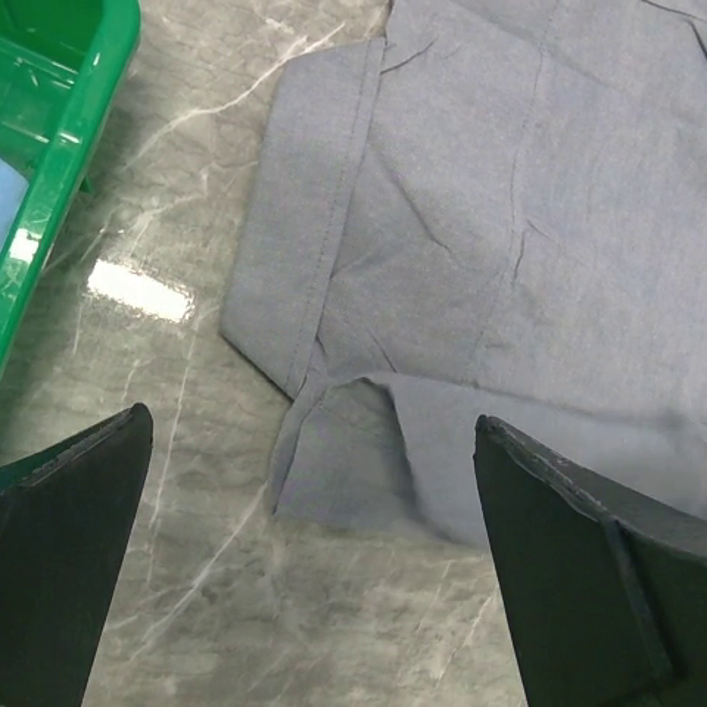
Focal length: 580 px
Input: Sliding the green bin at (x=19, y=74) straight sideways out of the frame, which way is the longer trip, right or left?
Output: right
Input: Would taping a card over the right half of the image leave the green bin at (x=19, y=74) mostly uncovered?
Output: yes
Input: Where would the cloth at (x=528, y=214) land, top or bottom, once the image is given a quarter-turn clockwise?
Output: bottom
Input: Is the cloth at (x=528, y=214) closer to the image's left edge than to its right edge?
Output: no
